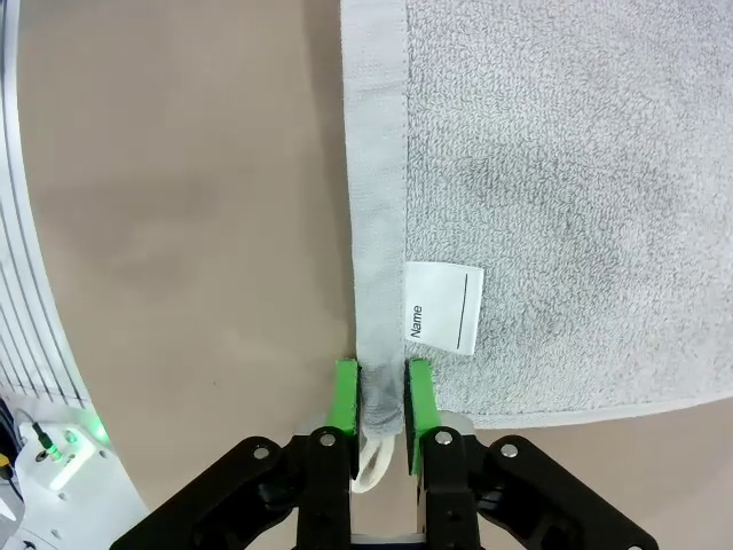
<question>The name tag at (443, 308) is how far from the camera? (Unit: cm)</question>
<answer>14.0 centimeters</answer>
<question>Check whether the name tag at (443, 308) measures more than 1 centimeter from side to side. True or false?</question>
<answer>true</answer>
